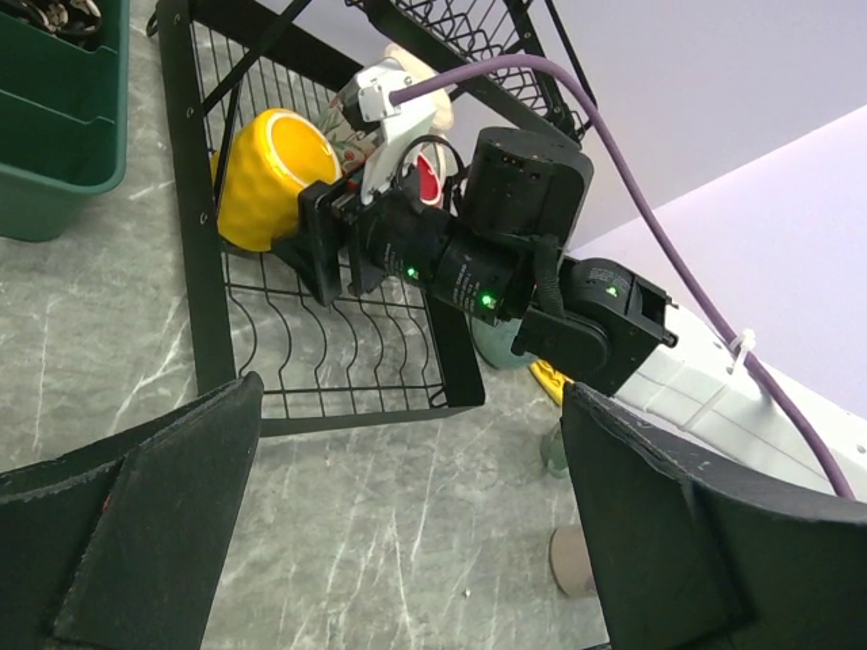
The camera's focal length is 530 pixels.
How far left or right should I steer the arm to line up with the yellow mug, in meters?
Answer:
Compared with the fingertips, the yellow mug sits off to the side by 0.109 meters to the left.
how far do I still have to push forward to be even with the yellow mug
(in meters)
Answer:
Projected onto the approach axis, the distance from the fingertips to the yellow mug comes to 0.264 meters.
